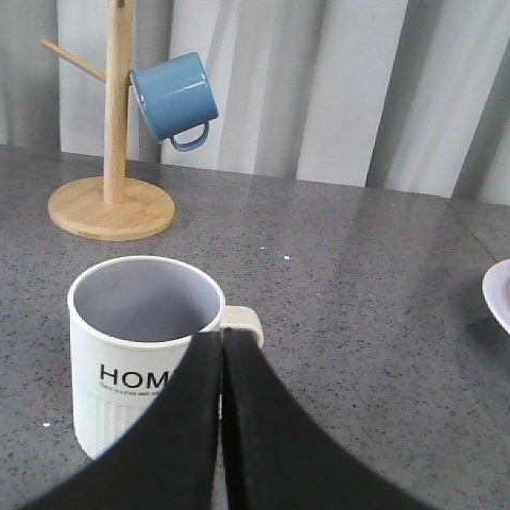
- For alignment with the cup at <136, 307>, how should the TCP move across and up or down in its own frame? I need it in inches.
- left 2.1 inches / down 3.1 inches
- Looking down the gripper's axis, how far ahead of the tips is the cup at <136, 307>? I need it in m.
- 0.191 meters
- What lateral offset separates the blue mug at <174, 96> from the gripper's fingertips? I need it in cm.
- left 4.3 centimeters
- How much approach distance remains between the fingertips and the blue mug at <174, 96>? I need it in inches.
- 15.7 inches
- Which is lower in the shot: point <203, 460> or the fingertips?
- point <203, 460>
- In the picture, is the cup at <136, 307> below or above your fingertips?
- above
